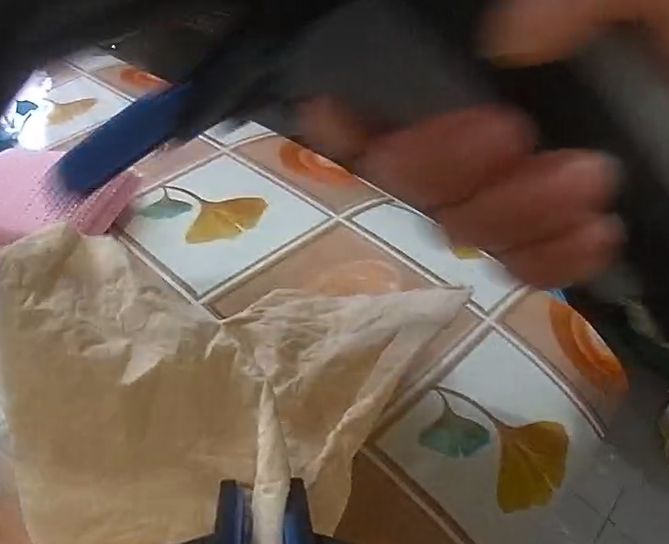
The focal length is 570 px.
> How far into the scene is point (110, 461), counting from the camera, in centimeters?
It's about 14.5 cm away.
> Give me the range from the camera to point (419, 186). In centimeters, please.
It's about 14.1 cm away.
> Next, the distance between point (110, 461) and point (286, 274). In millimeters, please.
165 mm or so.
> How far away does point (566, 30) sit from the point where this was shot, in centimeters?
Looks like 10.8 cm.
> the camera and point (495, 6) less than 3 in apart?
No.
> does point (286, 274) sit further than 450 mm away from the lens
No.
